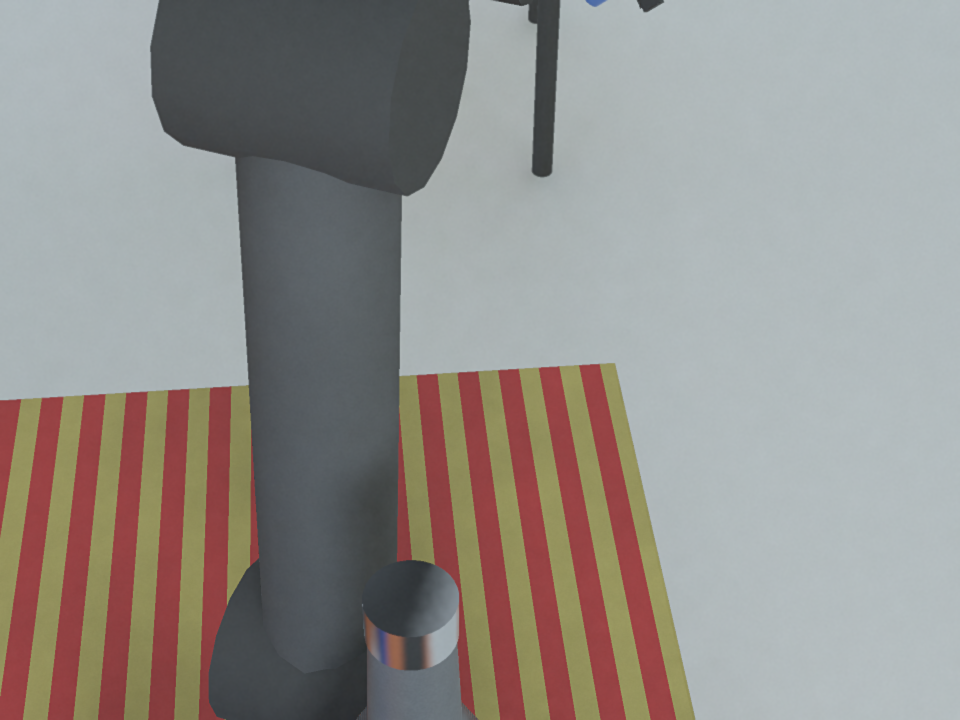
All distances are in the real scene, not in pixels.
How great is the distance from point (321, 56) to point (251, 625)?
26.4 centimetres

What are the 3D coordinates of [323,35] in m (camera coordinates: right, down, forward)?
(-0.044, -0.091, 0.457)

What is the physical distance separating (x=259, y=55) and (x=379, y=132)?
4.1 centimetres

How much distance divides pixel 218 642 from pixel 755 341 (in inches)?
54.69

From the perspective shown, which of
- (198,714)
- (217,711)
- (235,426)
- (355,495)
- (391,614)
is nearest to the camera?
(391,614)

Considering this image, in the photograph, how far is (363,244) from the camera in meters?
0.510

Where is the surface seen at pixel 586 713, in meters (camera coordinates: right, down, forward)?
(0.054, 0.180, 0.828)

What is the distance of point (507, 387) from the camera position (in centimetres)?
99.8

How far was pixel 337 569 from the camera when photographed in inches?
23.37

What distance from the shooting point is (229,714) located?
65.2cm

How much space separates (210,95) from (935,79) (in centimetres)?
205.1

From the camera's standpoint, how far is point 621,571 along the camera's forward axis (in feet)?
2.935

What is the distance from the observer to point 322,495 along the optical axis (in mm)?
570

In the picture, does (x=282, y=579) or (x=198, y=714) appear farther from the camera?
(x=198, y=714)

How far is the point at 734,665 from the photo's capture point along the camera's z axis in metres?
1.610

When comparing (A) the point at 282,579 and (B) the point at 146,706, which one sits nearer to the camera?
(A) the point at 282,579

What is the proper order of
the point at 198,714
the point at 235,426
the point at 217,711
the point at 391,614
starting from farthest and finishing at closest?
the point at 235,426 → the point at 198,714 → the point at 217,711 → the point at 391,614

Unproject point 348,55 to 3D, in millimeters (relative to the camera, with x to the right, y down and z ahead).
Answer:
(-37, -85, 456)

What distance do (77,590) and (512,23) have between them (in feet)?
5.639

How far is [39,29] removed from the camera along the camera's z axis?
2435 millimetres

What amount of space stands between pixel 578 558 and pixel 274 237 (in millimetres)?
437

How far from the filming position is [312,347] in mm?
530
